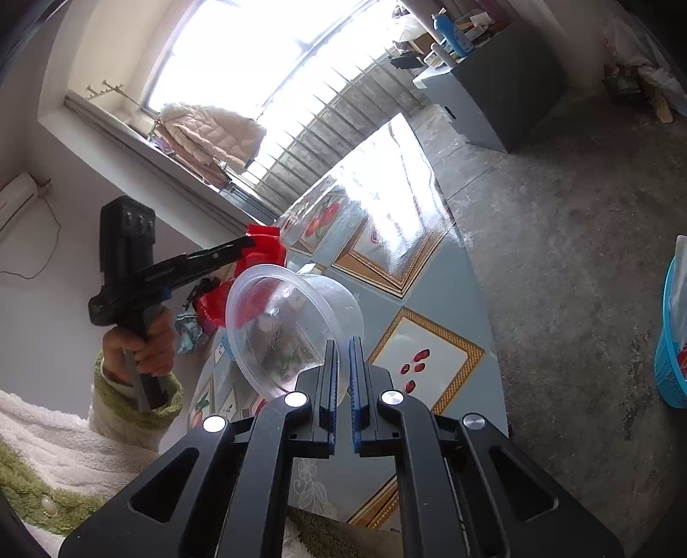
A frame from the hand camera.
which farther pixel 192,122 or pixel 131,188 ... pixel 192,122
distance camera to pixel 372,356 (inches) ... 6.6
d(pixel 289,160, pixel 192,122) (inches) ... 41.1
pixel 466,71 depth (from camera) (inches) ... 24.0
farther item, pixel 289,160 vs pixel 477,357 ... pixel 289,160
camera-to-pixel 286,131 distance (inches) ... 84.7
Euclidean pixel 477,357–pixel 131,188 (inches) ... 67.8
